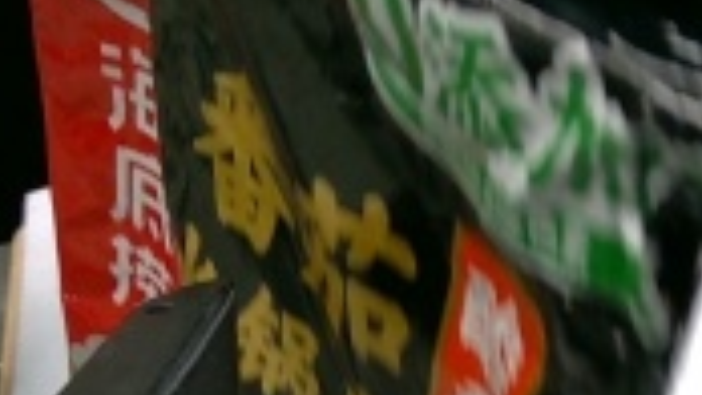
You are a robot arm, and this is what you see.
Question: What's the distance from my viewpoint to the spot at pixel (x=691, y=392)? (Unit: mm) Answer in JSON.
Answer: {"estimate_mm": 316}

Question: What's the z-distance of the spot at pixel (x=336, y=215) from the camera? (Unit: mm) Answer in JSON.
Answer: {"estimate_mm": 112}

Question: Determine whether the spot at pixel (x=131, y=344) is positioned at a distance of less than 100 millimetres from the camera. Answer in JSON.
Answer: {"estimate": true}

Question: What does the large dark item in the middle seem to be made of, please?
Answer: It seems to be made of shiny, flexible plastic film.

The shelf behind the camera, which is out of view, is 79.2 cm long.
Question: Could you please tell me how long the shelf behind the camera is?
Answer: The shelf behind the camera is 79.2 cm long.

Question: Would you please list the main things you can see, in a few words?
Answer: black packet, red packet, dark gripper finger

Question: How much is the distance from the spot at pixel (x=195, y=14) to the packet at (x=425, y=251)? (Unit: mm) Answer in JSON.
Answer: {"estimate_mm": 50}

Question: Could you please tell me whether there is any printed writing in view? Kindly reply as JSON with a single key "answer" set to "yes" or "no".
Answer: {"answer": "yes"}

